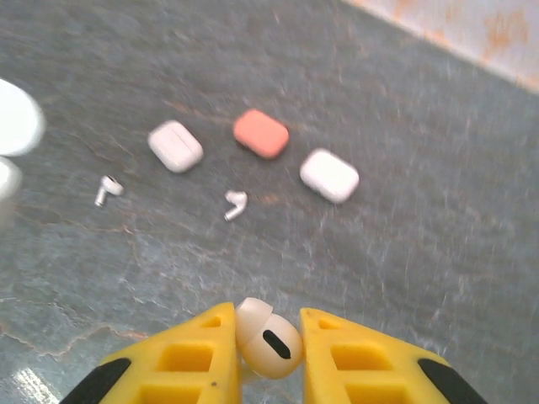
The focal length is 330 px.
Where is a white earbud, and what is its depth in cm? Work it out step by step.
Position in the image: (237, 198)
Edges: (235, 217), (236, 192)
Size in pixels = √((236 − 235)² + (217 − 192)²) = 25 px
True size ≈ 2.6 cm
Distance = focal length × true size ÷ size in pixels = 330 × 2.6 ÷ 25 = 34.3 cm
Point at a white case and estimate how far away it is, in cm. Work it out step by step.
Position in the image: (324, 172)
Edges: (306, 160), (353, 191)
Size in pixels = √((353 − 306)² + (191 − 160)²) = 56 px
True size ≈ 6.0 cm
Distance = focal length × true size ÷ size in pixels = 330 × 6.0 ÷ 56 = 35.4 cm
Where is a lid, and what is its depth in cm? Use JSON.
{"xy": [21, 115], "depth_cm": 9.7}
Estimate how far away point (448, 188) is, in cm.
36.5
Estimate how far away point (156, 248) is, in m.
0.327
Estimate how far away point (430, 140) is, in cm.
39.3
